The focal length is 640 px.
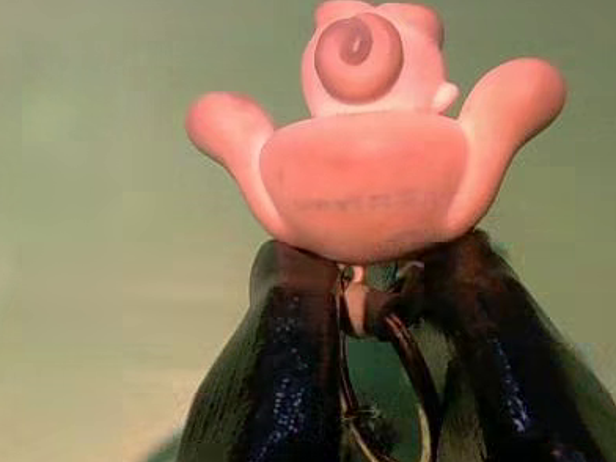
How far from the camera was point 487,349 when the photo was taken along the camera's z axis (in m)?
0.068

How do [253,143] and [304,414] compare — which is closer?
[304,414]

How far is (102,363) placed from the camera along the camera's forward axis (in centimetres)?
17.1

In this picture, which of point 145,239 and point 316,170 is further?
point 145,239

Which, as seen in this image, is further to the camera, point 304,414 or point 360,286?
point 360,286

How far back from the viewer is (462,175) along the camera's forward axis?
0.087 m

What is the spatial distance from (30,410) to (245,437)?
0.411ft

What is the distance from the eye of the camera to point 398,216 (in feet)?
0.279

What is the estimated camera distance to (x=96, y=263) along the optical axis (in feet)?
0.608

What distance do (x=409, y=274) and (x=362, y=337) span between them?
0.013 metres

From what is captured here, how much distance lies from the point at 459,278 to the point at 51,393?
0.128 m

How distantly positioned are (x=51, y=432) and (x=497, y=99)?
0.137m

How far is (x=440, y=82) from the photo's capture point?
0.092m

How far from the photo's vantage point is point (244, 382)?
0.068m

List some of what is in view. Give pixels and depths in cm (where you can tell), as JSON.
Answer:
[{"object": "keys", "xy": [371, 154], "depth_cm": 8.4}, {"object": "thin metal ring", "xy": [390, 421]}]

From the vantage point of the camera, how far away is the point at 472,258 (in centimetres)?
8.5

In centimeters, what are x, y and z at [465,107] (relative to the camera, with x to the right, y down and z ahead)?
(2.4, -1.8, 9.3)

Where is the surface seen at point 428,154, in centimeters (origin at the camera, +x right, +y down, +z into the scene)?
(1.6, -1.0, 8.4)
